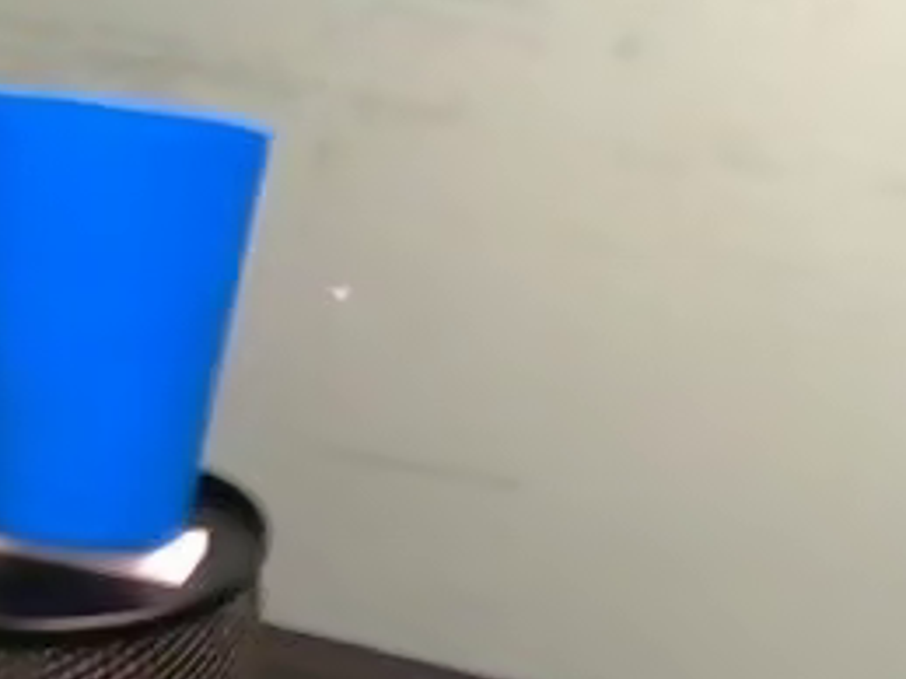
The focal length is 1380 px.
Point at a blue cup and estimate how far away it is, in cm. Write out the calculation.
Location: (92, 323)
Endpoints: (73, 551), (107, 100)
Size in the image = sqrt((107 - 73)^2 + (551 - 100)^2) = 452 px
Actual size: about 8.2 cm
Distance from the camera = focal length * actual size / size in the image = 1380 * 8.2 / 452 = 25.0 cm
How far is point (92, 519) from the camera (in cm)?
25.9
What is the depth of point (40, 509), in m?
0.26
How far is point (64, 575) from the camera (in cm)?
26.3
